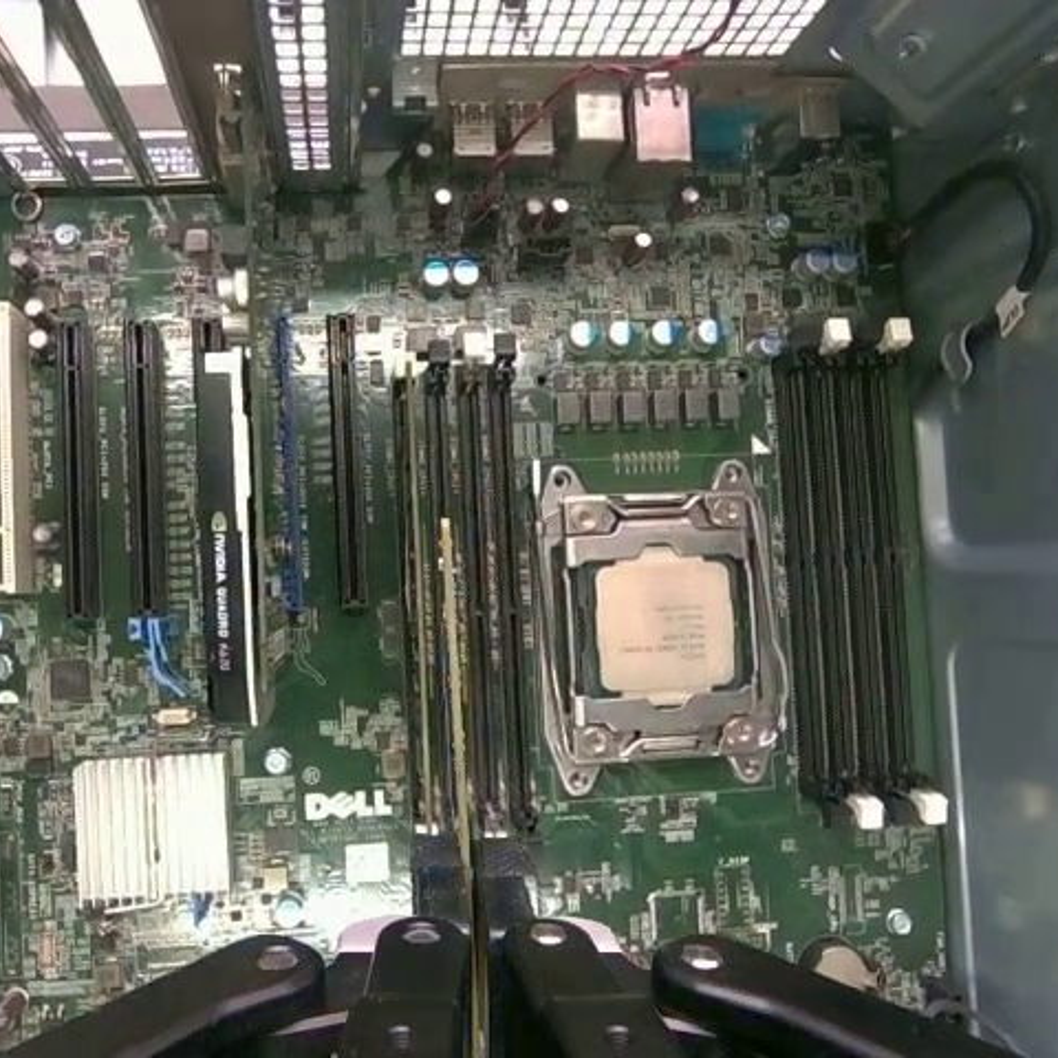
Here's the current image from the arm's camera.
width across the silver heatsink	43 millimetres.
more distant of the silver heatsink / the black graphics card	The silver heatsink.
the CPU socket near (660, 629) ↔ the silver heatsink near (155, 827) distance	163 millimetres.
